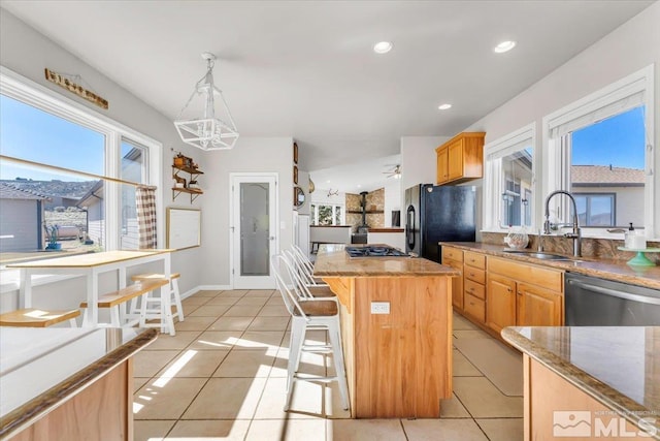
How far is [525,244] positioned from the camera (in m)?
2.95

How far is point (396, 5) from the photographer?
186 centimetres

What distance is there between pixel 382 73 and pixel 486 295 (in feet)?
7.73

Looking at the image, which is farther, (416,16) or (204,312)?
(204,312)

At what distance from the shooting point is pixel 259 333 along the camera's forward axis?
2965 mm

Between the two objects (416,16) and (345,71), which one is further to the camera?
(345,71)

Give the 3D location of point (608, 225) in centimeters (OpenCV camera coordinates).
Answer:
(222, 4, 230)

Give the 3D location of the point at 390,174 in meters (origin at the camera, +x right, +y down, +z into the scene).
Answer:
(1.86, -1.43, 8.90)

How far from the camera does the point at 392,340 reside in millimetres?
1651

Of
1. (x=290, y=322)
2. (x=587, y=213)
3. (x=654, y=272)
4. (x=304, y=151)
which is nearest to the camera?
(x=654, y=272)

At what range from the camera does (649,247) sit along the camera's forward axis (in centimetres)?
188

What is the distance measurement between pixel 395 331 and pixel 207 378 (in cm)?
146

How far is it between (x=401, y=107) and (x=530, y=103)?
1340 mm

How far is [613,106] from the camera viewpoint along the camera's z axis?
220 centimetres

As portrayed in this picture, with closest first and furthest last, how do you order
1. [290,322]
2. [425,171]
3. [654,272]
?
[654,272], [290,322], [425,171]

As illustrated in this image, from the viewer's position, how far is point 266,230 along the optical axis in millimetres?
4816

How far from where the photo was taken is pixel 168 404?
1.83 m

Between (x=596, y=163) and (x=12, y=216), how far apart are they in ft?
15.1

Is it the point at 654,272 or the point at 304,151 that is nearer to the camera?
the point at 654,272

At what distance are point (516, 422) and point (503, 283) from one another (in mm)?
1160

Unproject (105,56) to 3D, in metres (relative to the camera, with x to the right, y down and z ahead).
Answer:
(-1.89, -1.38, 2.43)

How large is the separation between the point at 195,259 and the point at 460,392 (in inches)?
159

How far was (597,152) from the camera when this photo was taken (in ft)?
7.93
